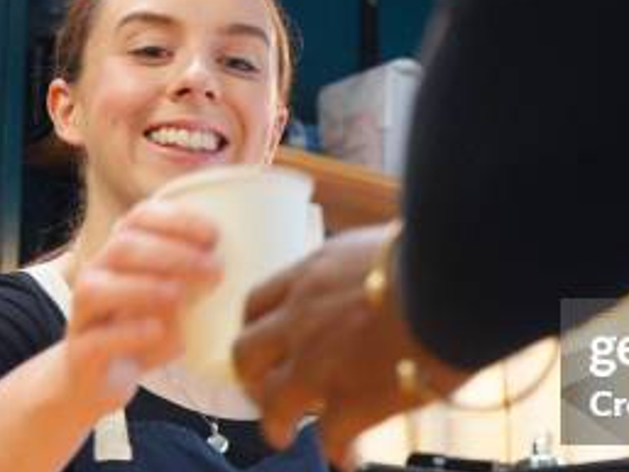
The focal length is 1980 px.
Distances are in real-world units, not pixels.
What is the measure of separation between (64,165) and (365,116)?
586 mm

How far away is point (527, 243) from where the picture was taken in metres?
0.83

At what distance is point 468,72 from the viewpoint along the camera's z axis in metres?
0.82

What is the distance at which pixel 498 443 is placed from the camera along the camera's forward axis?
369 centimetres

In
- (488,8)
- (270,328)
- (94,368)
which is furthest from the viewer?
(94,368)

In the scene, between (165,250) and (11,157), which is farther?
(11,157)

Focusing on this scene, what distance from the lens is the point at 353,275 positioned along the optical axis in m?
0.92

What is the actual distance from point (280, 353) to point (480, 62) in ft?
0.68

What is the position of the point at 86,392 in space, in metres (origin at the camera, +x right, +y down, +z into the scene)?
(-0.15, 0.10, 1.30)

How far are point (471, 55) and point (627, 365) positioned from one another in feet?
8.94

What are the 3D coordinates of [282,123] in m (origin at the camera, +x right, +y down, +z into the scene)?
(-0.04, -0.13, 2.29)

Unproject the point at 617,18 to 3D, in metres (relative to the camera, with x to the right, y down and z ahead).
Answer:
(0.12, -0.09, 0.81)

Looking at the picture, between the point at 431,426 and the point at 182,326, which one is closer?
the point at 182,326

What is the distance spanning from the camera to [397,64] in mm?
3727

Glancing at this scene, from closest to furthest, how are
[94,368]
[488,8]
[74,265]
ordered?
1. [488,8]
2. [94,368]
3. [74,265]

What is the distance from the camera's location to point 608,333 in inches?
133

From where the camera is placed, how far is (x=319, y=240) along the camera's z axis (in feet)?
3.47

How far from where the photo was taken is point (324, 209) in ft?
12.1

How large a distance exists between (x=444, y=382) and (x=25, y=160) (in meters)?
2.70

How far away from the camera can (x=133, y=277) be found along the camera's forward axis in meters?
1.07

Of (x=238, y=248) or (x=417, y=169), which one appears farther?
(x=238, y=248)

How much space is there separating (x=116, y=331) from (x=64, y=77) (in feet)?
3.68

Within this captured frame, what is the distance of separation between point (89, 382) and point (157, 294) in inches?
9.1
